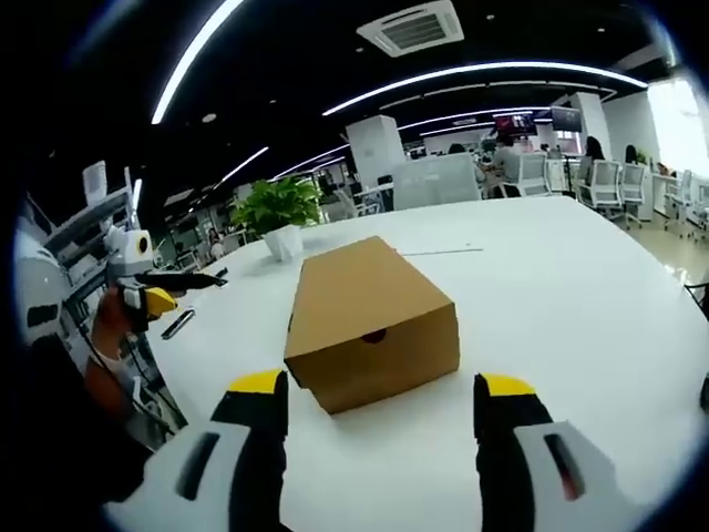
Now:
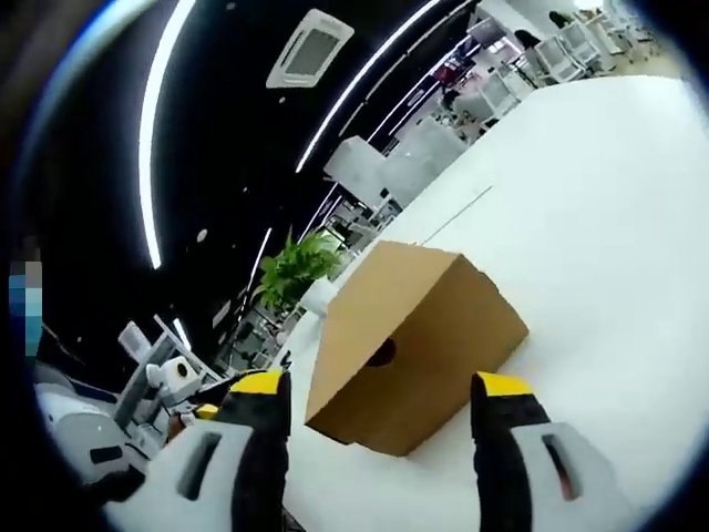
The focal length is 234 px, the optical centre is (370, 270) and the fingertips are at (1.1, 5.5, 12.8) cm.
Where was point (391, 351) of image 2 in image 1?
[380, 337]
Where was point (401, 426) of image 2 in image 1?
[354, 392]
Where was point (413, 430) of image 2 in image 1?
[358, 399]
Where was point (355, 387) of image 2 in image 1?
[338, 349]
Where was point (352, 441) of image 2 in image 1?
[306, 387]
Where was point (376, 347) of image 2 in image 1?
[372, 330]
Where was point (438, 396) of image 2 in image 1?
[390, 381]
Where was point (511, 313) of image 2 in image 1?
[457, 352]
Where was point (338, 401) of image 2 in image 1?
[318, 354]
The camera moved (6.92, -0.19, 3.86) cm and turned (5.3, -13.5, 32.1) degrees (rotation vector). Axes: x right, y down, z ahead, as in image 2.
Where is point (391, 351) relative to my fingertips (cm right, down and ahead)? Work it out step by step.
Same point in image 1: (380, 337)
Lens distortion: small
Without the rotation = (380, 337) rotated by (-5.3, 13.5, -32.1) degrees = (479, 332)
Disparity in x = 479 - 391 = 88 px
Pixels from centre = 479 - 370 = 109 px
Depth = (focal length * move right - pixels from centre * move ahead) / disparity = (234 * 6.92 - 109 * 3.86) / 88 = (1619.28 - 420.74) / 88 = 1198.54 / 88 = 13.6 cm
Right of the camera: about 1.3 cm
Down from the camera: about 4.9 cm
From the fingertips = (right, down, depth) - fingertips = (1.3, 4.9, 13.6) - (1.1, 5.5, 12.8) = (0.2, -0.6, 0.8) cm
Between the fingers? maybe
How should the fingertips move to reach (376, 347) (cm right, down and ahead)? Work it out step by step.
Same point in image 1: (372, 330)
Lens distortion: small
Without the rotation = (372, 330) rotated by (-5.3, 13.5, -32.1) degrees = (467, 329)
Disparity in x = 467 - 376 = 91 px
Pixels from centre = 467 - 370 = 97 px
Depth = (focal length * move right - pixels from centre * move ahead) / disparity = (234 * 6.92 - 97 * 3.86) / 91 = (1619.28 - 374.42) / 91 = 1244.86 / 91 = 13.7 cm
Right of the camera: about 0.3 cm
Down from the camera: about 4.7 cm
From the fingertips = (right, down, depth) - fingertips = (0.3, 4.7, 13.7) - (1.1, 5.5, 12.8) = (-0.8, -0.8, 0.9) cm
Between the fingers? maybe
